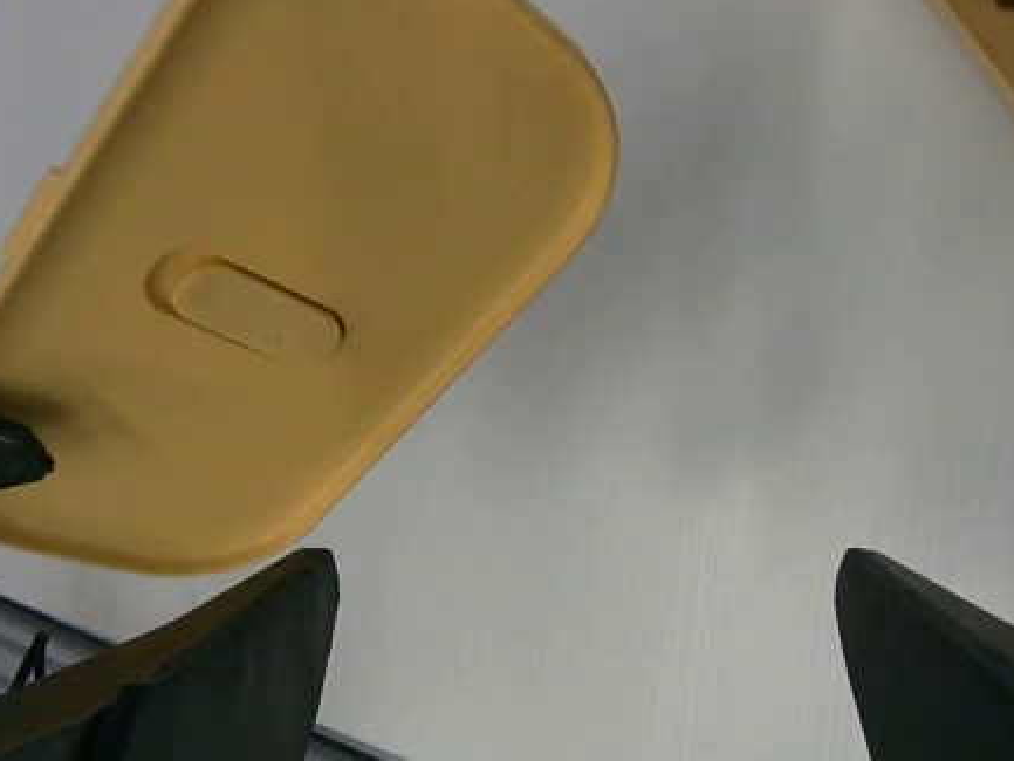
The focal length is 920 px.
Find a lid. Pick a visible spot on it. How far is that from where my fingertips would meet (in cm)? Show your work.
Where the fingertips would meet: at (583, 572), depth: about 14.9 cm
Lid: at (347, 151), depth: about 18.5 cm
Ahead = object depth - fingertip depth = 18.5 - 14.9 = 3.6 cm
Right of the fingertips: about -4.8 cm
Down from the fingertips: about -8.0 cm
Distance = sqrt(ahead^2 + right^2 + down^2) = sqrt(3.6^2 + (-4.8)^2 + (-8.0)^2) = 10.0 cm
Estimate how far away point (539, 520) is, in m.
0.431
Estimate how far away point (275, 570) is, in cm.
13.4
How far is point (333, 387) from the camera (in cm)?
23.1
